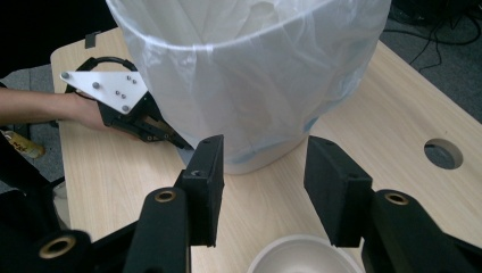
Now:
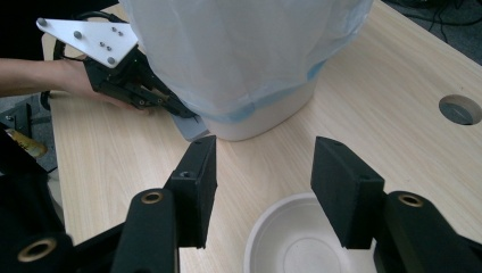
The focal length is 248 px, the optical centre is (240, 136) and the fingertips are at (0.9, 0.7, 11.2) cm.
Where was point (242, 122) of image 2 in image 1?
[243, 162]
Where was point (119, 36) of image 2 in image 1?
[133, 84]
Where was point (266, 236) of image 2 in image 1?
[263, 269]
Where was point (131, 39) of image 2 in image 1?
[143, 86]
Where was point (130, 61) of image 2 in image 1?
[140, 102]
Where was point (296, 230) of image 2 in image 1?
[290, 266]
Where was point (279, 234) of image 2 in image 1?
[274, 270]
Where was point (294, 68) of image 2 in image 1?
[293, 128]
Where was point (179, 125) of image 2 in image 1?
[183, 157]
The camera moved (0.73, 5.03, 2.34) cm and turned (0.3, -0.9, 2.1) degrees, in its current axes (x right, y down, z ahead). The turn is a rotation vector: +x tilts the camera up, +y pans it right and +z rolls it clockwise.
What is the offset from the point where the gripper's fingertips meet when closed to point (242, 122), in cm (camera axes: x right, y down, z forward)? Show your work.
In image 1: (243, 162)
Lens distortion: small
With the camera's turn undone = (243, 162) rotated by (-0.3, 0.9, -2.1) degrees = (248, 163)
Parallax in y = 163 − 122 = 41 px
Pixels from centre = 163 − 136 = 27 px
Depth = (focal length × move down − pixels from centre × move ahead) ÷ parallax = (248 × 5.03 − 27 × 2.34) ÷ 41 = (1247.44 − 63.18) ÷ 41 = 1184.26 ÷ 41 = 28.9 cm
Right of the camera = (x − centre x) × depth ÷ focal length = (242 − 240) × 28.9 ÷ 248 = 0.2 cm
Down from the camera = (y − centre y) × depth ÷ focal length = (122 − 136) × 28.9 ÷ 248 = -1.6 cm
From the fingertips = (right, down, depth) − fingertips = (0.2, -1.6, 28.9) − (0.9, 0.7, 11.2) = (-0.7, -2.3, 17.7) cm
Would the fingertips close on that exact spot? no
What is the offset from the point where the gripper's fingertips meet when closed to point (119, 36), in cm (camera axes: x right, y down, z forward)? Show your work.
In image 1: (133, 84)
Lens distortion: small
With the camera's turn undone = (133, 84) rotated by (-0.3, 0.9, -2.1) degrees = (136, 90)
Parallax in y = 90 − 36 = 54 px
Pixels from centre = 90 − 136 = -46 px
Depth = (focal length × move down − pixels from centre × move ahead) ÷ parallax = (248 × 5.03 − (-46) × 2.34) ÷ 54 = (1247.44 − (-107.64)) ÷ 54 = 1355.08 ÷ 54 = 25.1 cm
Right of the camera = (x − centre x) × depth ÷ focal length = (119 − 240) × 25.1 ÷ 248 = -12.2 cm
Down from the camera = (y − centre y) × depth ÷ focal length = (36 − 136) × 25.1 ÷ 248 = -10.1 cm
From the fingertips = (right, down, depth) − fingertips = (-12.2, -10.1, 25.1) − (0.9, 0.7, 11.2) = (-13.1, -10.8, 13.9) cm
Would the fingertips close on that exact spot? no
